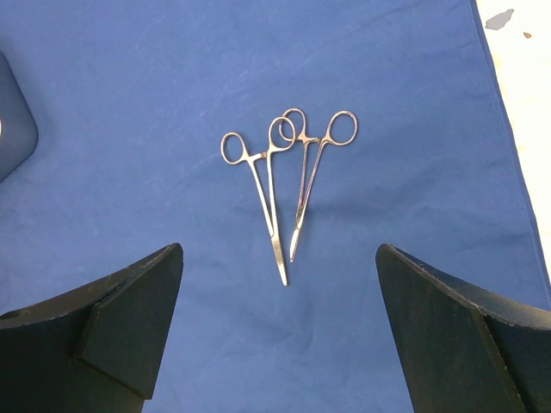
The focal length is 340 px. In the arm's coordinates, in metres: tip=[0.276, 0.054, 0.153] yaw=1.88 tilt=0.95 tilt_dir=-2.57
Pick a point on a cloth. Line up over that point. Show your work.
Cloth: pixel (136, 86)
Spot straight below the gripper: (334, 238)
Gap right in the picture ≈ -0.198 m
Gap up in the picture ≈ 0.146 m
Picture right, in the arm's axes = (cos(yaw), sin(yaw)) = (cos(1.88), sin(1.88)) = (-0.304, 0.953)
Picture up, in the arm's axes = (-sin(yaw), cos(yaw)) = (-0.953, -0.304)
Move = gap right × picture right + gap up × picture up = -0.198 × (-0.304, 0.953) + 0.146 × (-0.953, -0.304) = (-0.079, -0.233) m
Target = tip + move = (0.276, 0.054) + (-0.079, -0.233) = (0.197, -0.179) m
Length of the move = √((-0.079)² + (-0.233)²) = 0.246 m
Lined up already (within 0.02 m)? 0.246 ≥ 0.02, so no
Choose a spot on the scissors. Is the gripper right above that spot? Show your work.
Scissors: pixel (247, 158)
Spot straight below the gripper: (334, 238)
Gap right in the picture ≈ -0.075 m
Gap up in the picture ≈ 0.067 m
Picture right, in the arm's axes = (cos(yaw), sin(yaw)) = (cos(1.88), sin(1.88)) = (-0.304, 0.953)
Picture up, in the arm's axes = (-sin(yaw), cos(yaw)) = (-0.953, -0.304)
Move = gap right × picture right + gap up × picture up = -0.075 × (-0.304, 0.953) + 0.067 × (-0.953, -0.304) = (-0.041, -0.092) m
Target = tip + move = (0.276, 0.054) + (-0.041, -0.092) = (0.235, -0.038) m
Length of the move = √((-0.041)² + (-0.092)²) = 0.101 m
Lined up (within 0.02 m)? 0.101 ≥ 0.02, so no
